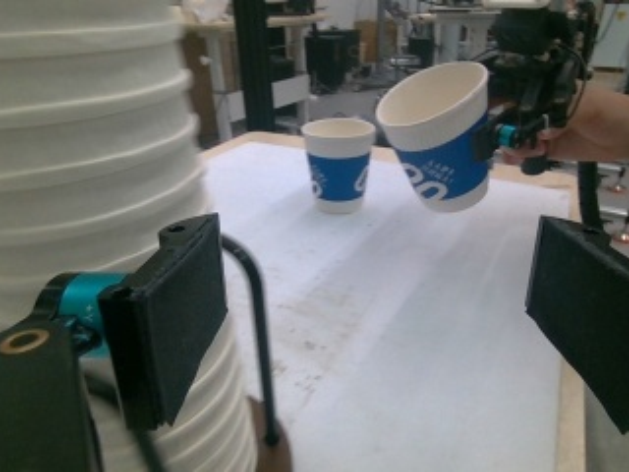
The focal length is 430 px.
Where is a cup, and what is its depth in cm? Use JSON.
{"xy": [447, 164], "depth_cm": 30.9}
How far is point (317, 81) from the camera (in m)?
3.800
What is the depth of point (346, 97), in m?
3.814
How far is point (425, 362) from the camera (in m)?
0.290
